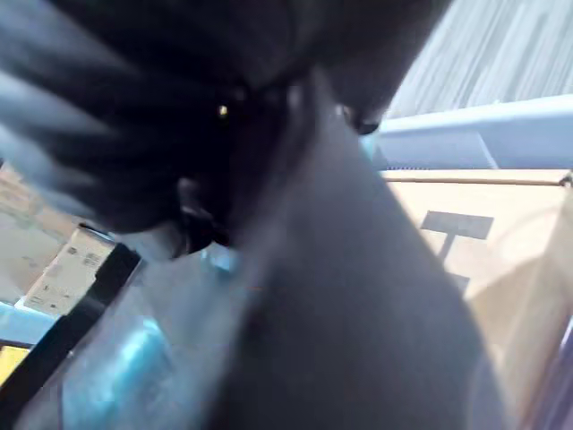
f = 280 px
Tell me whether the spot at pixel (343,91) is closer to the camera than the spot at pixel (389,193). Yes
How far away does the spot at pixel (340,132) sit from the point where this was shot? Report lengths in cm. Depth: 7.4 centimeters.
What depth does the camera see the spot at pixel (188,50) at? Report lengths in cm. That's 4.6 centimeters.
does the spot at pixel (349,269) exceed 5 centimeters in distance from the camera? Yes
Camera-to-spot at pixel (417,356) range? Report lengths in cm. About 8.8 centimeters.
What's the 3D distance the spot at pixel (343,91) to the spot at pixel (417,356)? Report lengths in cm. Somewhere around 8.0 centimeters.
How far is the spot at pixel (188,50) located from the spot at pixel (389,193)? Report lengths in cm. Around 7.6 centimeters, point to point.
